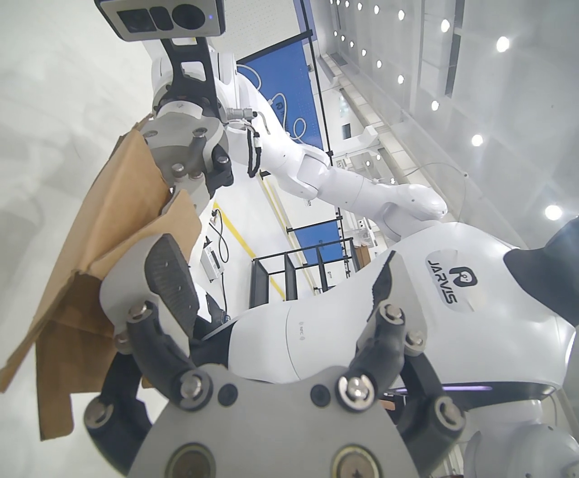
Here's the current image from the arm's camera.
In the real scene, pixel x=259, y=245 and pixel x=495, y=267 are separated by 2.41 m, point to point.
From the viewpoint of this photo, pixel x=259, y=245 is 2.65 m away.
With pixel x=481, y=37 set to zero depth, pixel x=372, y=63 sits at 2.60 m.
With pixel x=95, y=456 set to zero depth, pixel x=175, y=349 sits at -0.14 m.
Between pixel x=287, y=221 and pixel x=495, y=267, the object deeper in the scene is pixel x=287, y=221.
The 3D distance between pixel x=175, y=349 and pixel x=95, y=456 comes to 0.30 m.
